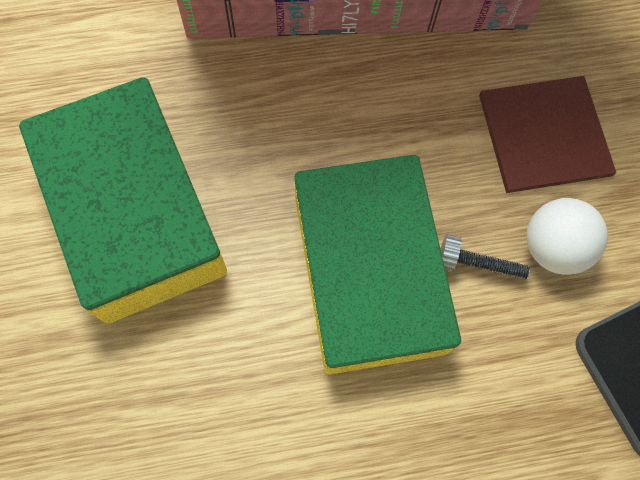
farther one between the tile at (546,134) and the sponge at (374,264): tile
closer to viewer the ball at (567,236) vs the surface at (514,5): ball at (567,236)
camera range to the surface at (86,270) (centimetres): 32.9
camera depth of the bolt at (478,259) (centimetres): 36.4
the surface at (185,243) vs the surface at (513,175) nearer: surface at (185,243)
